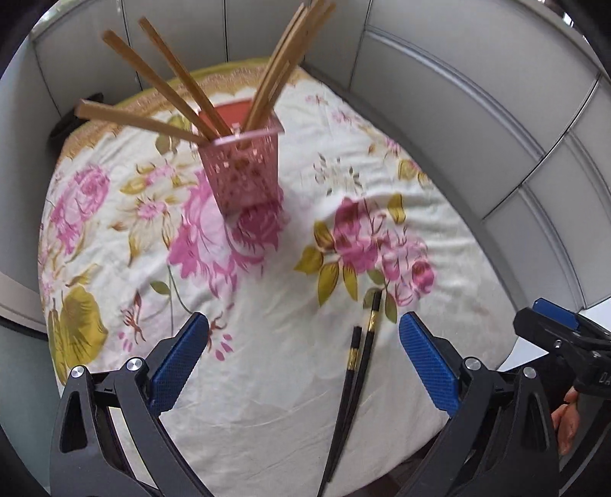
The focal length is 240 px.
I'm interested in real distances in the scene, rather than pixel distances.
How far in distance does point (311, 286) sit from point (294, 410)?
0.119 m

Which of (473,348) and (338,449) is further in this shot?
(473,348)

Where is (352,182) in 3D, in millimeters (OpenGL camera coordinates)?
(60, 88, -292)

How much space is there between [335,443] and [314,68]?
4.429 feet

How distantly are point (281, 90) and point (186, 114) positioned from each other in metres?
0.085

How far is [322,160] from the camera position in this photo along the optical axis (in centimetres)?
30.6

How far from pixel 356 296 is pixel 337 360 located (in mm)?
66

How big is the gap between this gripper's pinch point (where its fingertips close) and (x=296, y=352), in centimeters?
8.8

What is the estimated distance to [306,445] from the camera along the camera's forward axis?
157 mm

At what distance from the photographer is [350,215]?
0.878 ft

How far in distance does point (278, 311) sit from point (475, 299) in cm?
23.5

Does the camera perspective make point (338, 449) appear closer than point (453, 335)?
Yes

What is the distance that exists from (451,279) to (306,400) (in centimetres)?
20.9

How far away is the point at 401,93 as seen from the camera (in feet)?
2.059

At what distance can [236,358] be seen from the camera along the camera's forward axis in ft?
0.620

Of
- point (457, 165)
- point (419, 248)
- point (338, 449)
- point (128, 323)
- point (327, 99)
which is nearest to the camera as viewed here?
point (338, 449)

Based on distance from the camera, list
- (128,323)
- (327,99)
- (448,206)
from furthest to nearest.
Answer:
(327,99) → (448,206) → (128,323)

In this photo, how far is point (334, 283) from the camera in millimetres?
230

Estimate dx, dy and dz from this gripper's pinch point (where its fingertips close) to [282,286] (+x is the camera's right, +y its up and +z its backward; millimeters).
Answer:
(-22, -1, -94)

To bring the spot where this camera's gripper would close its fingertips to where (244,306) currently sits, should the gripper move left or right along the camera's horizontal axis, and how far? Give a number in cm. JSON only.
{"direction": "left", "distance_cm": 5.7}

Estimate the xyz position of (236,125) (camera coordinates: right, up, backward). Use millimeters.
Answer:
(-75, 136, -223)

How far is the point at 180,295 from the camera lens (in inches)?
8.21

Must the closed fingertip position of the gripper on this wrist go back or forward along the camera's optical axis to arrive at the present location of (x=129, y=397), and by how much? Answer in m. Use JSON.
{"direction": "back", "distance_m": 0.085}

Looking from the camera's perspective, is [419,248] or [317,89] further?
[317,89]

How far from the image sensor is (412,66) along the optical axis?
521mm

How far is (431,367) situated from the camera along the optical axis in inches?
2.94

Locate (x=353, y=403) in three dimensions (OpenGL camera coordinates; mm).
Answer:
(44, -138, -177)
